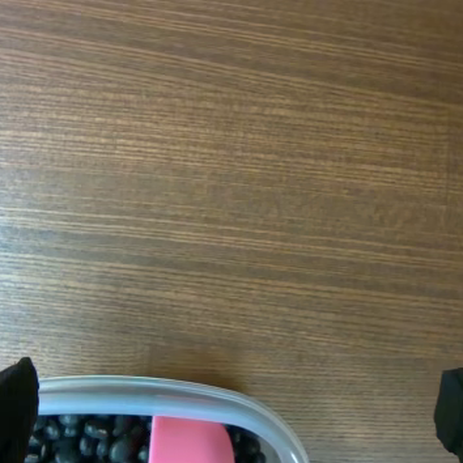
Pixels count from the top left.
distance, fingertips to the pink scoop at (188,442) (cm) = 9.4
